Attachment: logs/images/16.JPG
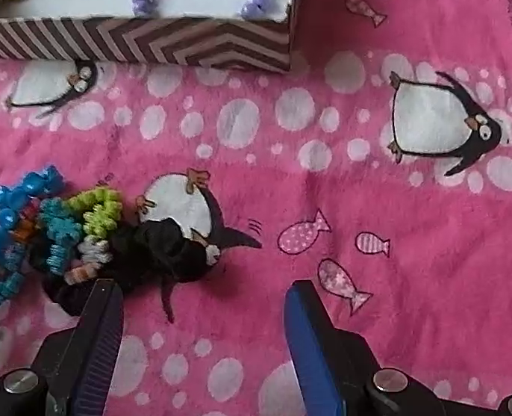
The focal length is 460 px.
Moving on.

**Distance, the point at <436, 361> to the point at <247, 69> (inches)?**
5.8 inches.

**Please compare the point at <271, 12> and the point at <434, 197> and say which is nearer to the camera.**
The point at <434, 197>.

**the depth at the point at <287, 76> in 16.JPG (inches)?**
7.9 inches.

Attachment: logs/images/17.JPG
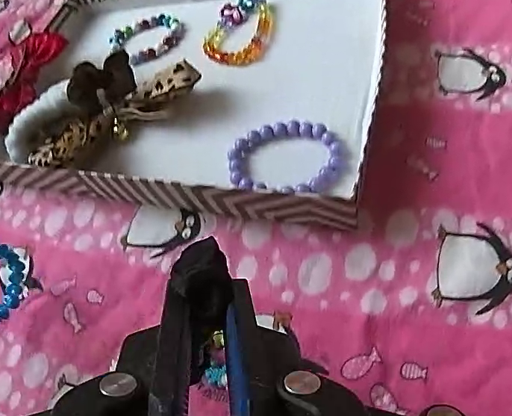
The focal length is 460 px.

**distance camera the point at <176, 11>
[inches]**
16.1 inches.

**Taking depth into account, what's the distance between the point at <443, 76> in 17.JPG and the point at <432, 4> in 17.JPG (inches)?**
3.2 inches.

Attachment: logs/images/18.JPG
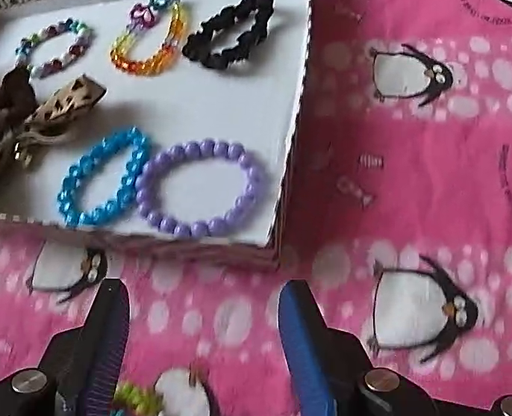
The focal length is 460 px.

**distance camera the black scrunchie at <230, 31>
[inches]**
12.1 inches.

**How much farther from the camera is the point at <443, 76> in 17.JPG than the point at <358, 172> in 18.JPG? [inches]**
2.0 inches.

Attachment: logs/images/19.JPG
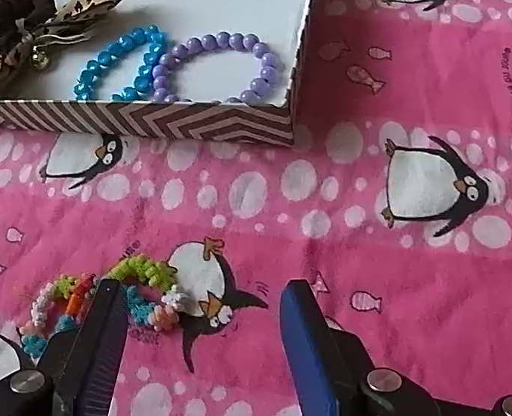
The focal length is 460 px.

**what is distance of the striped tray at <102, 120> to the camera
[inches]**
9.2 inches.

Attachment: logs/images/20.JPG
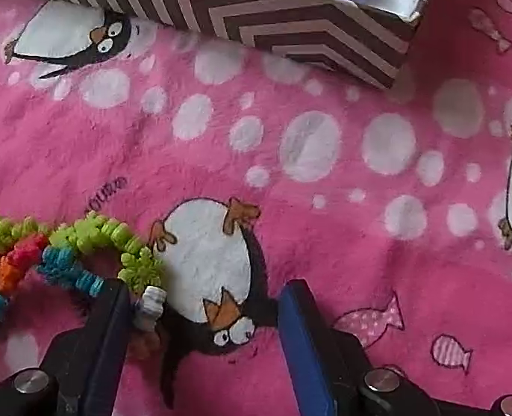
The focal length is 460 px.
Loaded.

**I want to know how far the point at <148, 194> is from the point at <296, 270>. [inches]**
2.0 inches.

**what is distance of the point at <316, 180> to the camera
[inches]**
5.4 inches.

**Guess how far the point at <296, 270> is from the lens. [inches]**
5.1 inches.

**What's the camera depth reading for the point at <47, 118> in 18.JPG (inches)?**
10.8 inches.

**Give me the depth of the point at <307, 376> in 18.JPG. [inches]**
3.6 inches.

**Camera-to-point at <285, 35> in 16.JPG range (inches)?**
6.9 inches.

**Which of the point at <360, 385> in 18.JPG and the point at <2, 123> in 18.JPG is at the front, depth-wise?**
The point at <360, 385> in 18.JPG.

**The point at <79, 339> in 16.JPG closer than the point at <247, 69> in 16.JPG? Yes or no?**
Yes.

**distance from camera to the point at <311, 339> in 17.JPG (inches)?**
9.0 inches.

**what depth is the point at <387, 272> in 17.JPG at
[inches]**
9.4 inches.

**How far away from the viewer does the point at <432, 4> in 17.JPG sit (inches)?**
12.8 inches.

